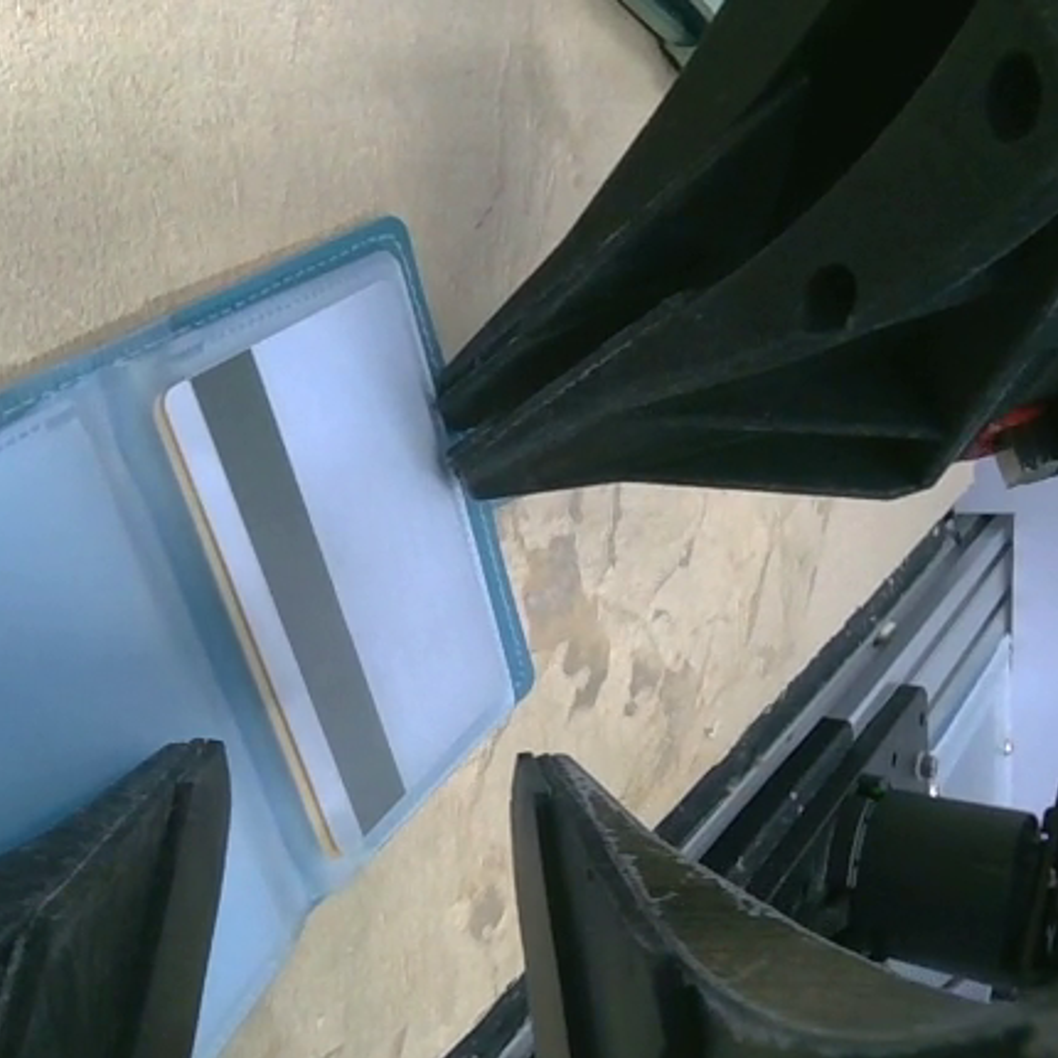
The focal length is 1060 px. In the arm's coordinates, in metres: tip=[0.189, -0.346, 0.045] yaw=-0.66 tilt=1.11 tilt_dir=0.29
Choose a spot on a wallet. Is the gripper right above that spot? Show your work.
Wallet: pixel (166, 554)
Spot straight below the gripper: (199, 741)
Error right in the picture ≈ -0.014 m
Error up in the picture ≈ 0.030 m
Picture right, in the arm's axes = (cos(yaw), sin(yaw)) = (cos(-0.66), sin(-0.66)) = (0.790, -0.613)
Picture up, in the arm's axes = (-sin(yaw), cos(yaw)) = (0.613, 0.790)
Move = error right × picture right + error up × picture up = -0.014 × (0.790, -0.613) + 0.030 × (0.613, 0.790) = (0.007, 0.032) m
Goal = tip + move = (0.189, -0.346) + (0.007, 0.032) = (0.196, -0.314) m
Length of the move = √(0.007² + 0.032²) = 0.033 m
Lined up (within 0.02 m)? 0.033 ≥ 0.02, so no
